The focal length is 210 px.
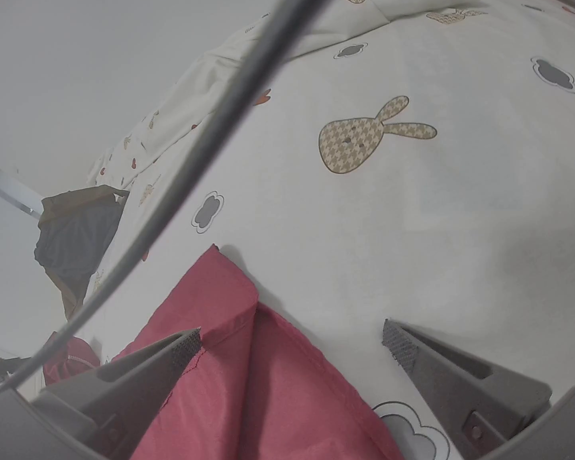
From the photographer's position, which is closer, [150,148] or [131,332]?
[131,332]

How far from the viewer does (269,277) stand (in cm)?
12.5

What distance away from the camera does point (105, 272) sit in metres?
0.37

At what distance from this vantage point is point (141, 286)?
8.83 inches

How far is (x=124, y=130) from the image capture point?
2.903ft

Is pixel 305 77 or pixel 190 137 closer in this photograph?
pixel 305 77

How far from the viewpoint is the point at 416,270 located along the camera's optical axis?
82mm

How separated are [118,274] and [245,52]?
0.46 meters

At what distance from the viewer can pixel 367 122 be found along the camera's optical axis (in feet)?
0.45

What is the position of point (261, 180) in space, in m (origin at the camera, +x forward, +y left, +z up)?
(0.174, 0.022, 0.043)

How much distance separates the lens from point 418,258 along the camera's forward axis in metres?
0.08

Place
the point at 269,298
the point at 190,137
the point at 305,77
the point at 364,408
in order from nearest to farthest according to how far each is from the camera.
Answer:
the point at 364,408, the point at 269,298, the point at 305,77, the point at 190,137

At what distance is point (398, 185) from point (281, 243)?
7.8 cm

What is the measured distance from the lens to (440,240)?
81 mm

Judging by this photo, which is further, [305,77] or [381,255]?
[305,77]

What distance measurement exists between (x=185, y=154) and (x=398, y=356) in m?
0.41

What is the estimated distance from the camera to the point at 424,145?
0.10 metres

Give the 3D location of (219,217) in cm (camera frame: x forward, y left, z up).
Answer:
(18.5, 6.3, 1.2)

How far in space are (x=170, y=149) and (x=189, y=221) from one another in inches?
13.89

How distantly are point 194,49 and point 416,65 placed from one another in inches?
36.35

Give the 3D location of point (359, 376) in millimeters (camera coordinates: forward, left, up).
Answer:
(75, -31, -63)

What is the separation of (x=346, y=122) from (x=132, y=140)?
35.90 inches

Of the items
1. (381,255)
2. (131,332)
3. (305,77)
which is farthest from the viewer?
(305,77)
